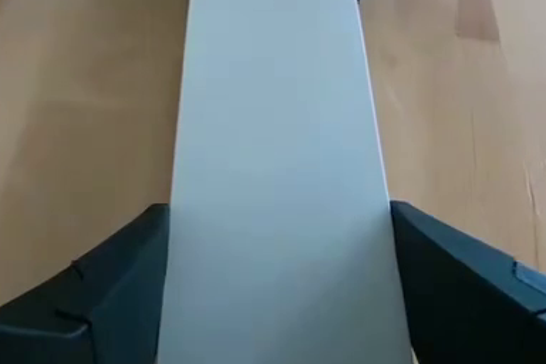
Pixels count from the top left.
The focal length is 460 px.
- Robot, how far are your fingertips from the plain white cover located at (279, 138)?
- 2.2 centimetres
